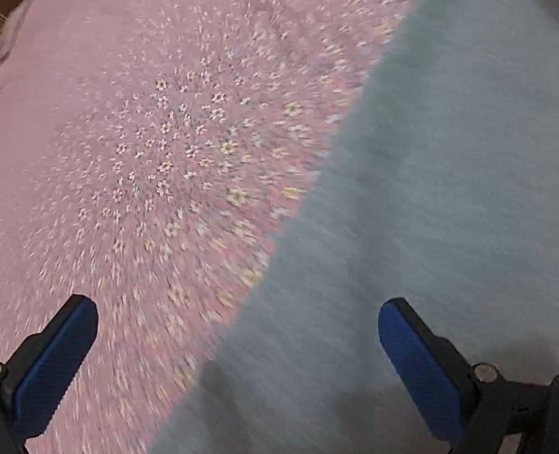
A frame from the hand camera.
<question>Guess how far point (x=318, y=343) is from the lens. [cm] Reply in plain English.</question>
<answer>The camera is 16.3 centimetres from point (x=318, y=343).</answer>
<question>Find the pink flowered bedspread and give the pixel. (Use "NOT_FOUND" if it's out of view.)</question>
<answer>(x=163, y=132)</answer>
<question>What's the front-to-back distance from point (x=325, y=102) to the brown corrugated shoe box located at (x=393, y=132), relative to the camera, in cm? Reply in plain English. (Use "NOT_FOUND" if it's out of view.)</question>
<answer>NOT_FOUND</answer>
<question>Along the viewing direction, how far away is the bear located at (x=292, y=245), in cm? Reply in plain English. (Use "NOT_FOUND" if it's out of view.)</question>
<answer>NOT_FOUND</answer>
